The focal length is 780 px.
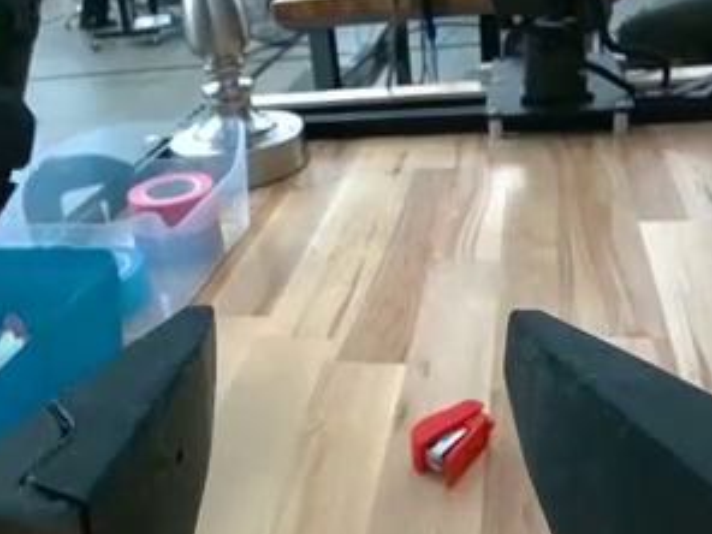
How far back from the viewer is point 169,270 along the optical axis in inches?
19.62

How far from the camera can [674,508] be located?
71 millimetres

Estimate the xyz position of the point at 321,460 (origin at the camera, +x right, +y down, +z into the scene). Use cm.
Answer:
(-1.7, 9.0, 37.0)

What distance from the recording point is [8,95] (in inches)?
11.87

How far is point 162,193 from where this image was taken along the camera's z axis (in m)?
0.552

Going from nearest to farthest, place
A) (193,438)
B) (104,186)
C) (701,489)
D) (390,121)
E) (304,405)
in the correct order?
(701,489), (193,438), (304,405), (104,186), (390,121)

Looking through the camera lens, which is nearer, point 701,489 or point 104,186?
point 701,489

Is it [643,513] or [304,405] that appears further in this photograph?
[304,405]

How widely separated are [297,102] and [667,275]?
0.501m

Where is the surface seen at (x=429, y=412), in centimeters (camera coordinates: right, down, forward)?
(3.5, 7.1, 39.3)

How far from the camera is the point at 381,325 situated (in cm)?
46.9

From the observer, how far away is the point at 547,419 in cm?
9.5

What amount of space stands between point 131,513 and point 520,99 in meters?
0.747

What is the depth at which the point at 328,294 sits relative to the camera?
51.2 cm

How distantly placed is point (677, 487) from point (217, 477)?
12.61 inches

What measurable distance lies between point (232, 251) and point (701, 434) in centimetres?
53.1

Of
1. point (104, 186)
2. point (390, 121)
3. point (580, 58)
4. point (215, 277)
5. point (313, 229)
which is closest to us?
point (215, 277)

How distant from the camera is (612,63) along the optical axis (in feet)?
2.562

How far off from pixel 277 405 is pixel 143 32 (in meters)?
5.468

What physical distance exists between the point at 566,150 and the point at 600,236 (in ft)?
0.584

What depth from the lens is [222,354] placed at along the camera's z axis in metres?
0.459

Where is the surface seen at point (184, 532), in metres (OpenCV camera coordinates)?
(-0.020, 0.030, 0.089)
